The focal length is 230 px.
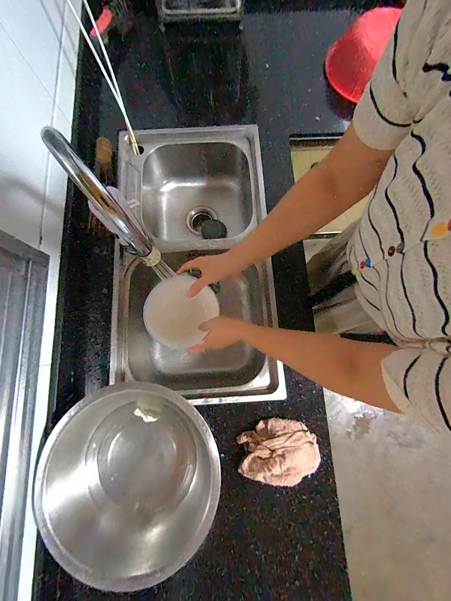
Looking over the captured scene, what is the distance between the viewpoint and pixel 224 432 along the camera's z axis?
49.7 centimetres

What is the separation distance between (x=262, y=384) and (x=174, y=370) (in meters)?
0.283

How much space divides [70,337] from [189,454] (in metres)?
0.372

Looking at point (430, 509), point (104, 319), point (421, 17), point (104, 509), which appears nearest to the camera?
point (421, 17)

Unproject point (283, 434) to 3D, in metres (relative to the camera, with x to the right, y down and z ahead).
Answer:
(0.119, 0.273, 0.469)

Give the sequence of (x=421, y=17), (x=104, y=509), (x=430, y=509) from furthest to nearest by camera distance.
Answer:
(x=430, y=509) → (x=104, y=509) → (x=421, y=17)

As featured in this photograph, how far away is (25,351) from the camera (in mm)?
427

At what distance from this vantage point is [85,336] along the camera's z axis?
539 millimetres

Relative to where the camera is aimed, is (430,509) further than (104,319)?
Yes

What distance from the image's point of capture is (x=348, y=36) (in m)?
0.664

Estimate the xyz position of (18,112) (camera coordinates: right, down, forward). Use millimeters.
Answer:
(-571, -519, 633)

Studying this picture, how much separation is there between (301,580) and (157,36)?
147.9 cm

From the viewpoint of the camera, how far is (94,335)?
54.6cm

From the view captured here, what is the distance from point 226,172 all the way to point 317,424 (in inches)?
30.35

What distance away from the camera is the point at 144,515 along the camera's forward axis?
43.8cm

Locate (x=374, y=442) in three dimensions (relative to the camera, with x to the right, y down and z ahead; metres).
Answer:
(0.772, 0.735, 1.186)

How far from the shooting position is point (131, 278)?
60.0cm

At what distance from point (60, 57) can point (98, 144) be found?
239 mm

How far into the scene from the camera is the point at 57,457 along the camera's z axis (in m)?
0.410

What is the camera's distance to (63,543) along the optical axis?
0.383 m

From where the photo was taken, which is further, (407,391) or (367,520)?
(367,520)

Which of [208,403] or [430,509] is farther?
[430,509]

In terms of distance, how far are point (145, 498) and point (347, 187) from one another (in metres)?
0.683
